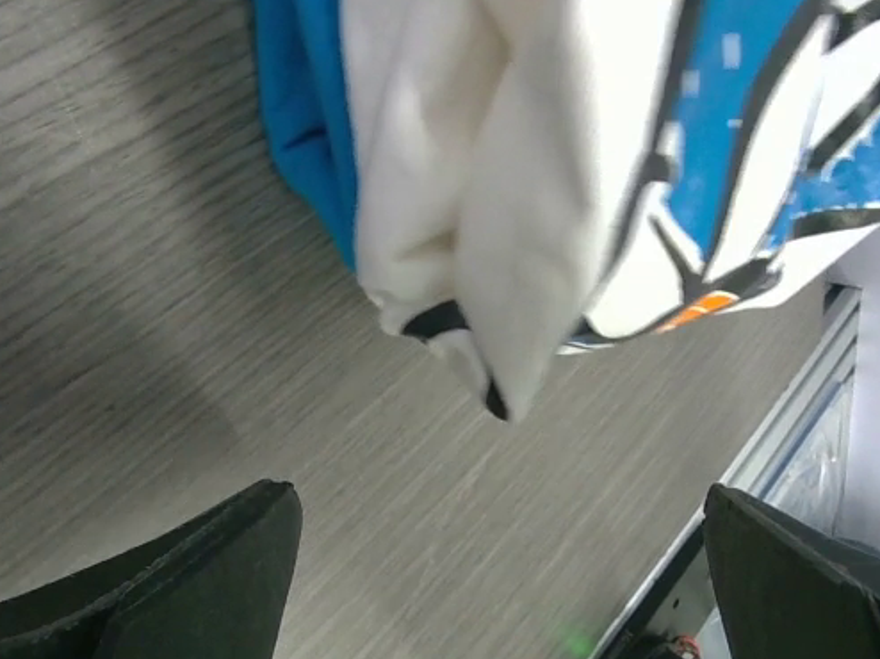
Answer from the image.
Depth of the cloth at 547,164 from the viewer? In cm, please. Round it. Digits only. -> 10
